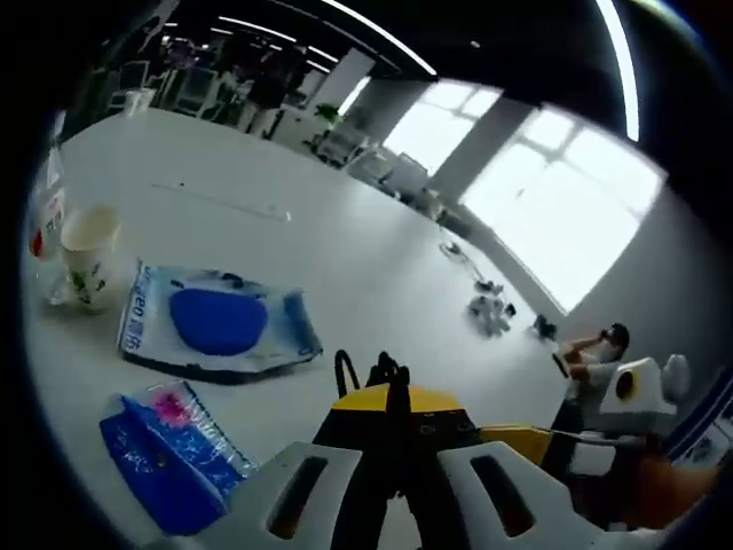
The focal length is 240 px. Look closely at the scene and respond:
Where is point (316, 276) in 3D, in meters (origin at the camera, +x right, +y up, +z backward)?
(-0.114, 0.009, -0.366)

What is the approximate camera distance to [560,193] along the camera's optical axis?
178.6 cm

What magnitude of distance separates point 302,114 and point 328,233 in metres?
2.931

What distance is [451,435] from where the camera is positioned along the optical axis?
66 mm

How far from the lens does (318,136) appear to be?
2.643 meters

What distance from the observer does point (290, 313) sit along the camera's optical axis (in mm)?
262

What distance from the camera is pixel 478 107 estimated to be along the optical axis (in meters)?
2.603

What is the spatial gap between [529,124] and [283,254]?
3.000 m

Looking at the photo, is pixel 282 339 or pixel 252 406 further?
pixel 282 339

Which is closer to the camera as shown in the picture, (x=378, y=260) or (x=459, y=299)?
(x=378, y=260)

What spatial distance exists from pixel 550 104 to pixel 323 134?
9.383 feet

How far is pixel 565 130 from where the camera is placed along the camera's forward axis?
5.533 ft

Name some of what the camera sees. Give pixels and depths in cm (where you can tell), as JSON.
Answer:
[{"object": "blue packet", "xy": [168, 449]}, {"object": "bottle", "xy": [48, 211]}, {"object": "paper cup", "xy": [91, 254]}, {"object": "wipes pack", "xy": [215, 322], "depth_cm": 19.0}]

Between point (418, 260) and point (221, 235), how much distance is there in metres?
0.538

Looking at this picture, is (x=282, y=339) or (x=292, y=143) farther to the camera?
(x=292, y=143)

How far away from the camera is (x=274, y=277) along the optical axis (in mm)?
305

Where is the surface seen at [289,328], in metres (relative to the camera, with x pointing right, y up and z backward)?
(-0.111, -0.050, -0.248)

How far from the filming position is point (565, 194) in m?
1.751
